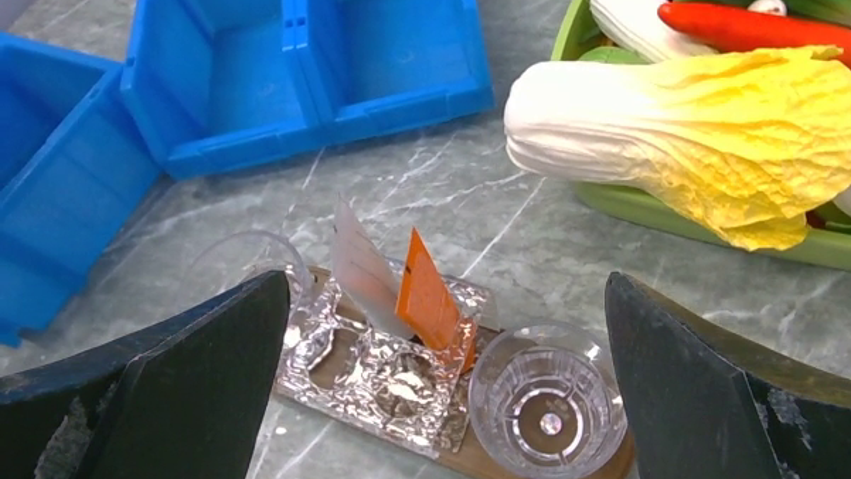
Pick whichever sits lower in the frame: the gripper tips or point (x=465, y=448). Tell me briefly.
In the frame, point (x=465, y=448) appears lower than the gripper tips.
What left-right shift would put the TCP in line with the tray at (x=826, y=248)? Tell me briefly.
About 245 mm right.
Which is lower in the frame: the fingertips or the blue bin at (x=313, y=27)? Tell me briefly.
In the frame, the fingertips appear lower than the blue bin at (x=313, y=27).
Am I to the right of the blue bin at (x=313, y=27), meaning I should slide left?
Yes.
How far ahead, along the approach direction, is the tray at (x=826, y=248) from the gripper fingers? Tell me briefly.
139 mm or so.
